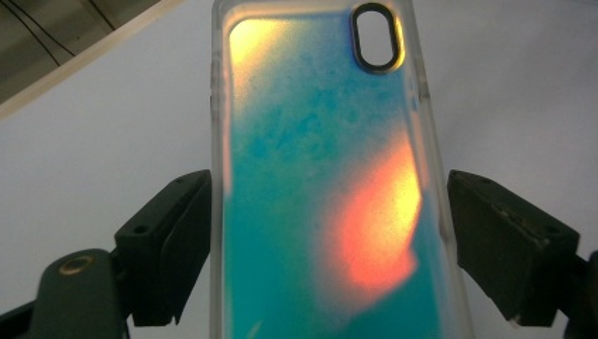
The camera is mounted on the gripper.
Question: Find the depth of the spot at pixel x=567, y=57. Measure in cm. No need to be exact. Tell me briefly.
Answer: About 18 cm.

Question: Distance of the spot at pixel x=539, y=122 from the lens? Measure in cm. No need to be exact. Tell me briefly.
Answer: Around 16 cm.

Question: In this picture, how far from the camera is the spot at pixel x=237, y=57? Measure in cm. No need to be exact. Tell me briefly.
Answer: 10 cm, roughly.

Question: please estimate depth for the spot at pixel x=154, y=119
Measure in cm. No need to be exact. Tell me briefly.
Answer: Looks like 24 cm.

Question: Give me the depth of the spot at pixel x=531, y=68. Measure in cm. No need to be exact. Tell me briefly.
Answer: It's about 18 cm away.

Question: Which of the spot at pixel x=41, y=117 and the spot at pixel x=332, y=71 is at the greater distance from the camera? Tell me briefly.
Answer: The spot at pixel x=41, y=117 is further away.

